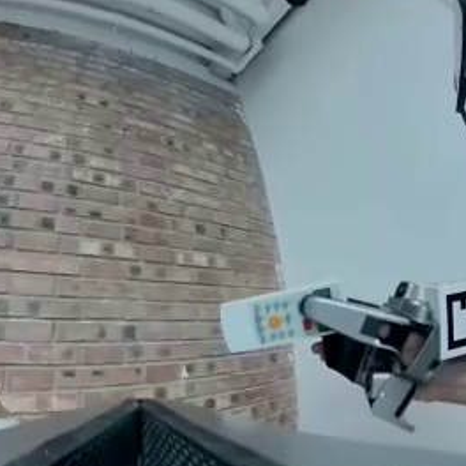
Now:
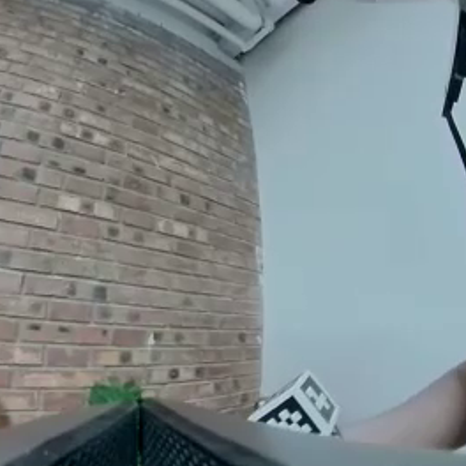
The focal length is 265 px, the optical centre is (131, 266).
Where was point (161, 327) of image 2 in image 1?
[192, 359]
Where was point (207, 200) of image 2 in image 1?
[222, 226]
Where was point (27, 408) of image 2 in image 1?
hidden
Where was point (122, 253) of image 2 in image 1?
[146, 290]
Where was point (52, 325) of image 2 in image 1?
[85, 370]
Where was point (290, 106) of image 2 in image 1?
[289, 121]
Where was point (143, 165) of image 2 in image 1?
[156, 200]
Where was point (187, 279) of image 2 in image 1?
[213, 308]
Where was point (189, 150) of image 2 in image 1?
[198, 179]
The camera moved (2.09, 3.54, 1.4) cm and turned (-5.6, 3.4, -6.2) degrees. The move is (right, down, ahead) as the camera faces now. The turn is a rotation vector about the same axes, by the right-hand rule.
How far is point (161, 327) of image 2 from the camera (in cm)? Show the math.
Same point in image 1: (192, 359)
Lens distortion: small
With the camera's turn undone = (192, 359) rotated by (5.6, -3.4, 6.2) degrees = (166, 335)
Shift in y = 335 - 327 = 8 px, too small to triangulate
Depth by eye ≈ 80.4 cm
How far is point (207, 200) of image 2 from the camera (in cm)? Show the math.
Same point in image 1: (222, 226)
Lens distortion: small
With the camera's turn undone = (222, 226) rotated by (5.6, -3.4, 6.2) degrees = (211, 209)
Shift in y = 209 - 200 = 9 px, too small to triangulate
Depth by eye ≈ 97.0 cm
